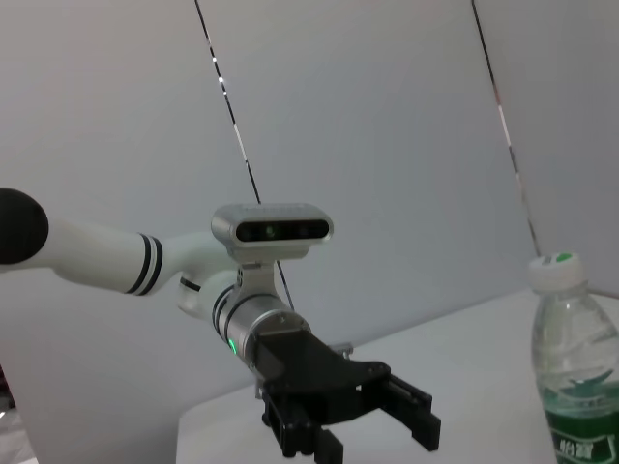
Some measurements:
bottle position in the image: [571, 376]
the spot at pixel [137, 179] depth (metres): 0.836
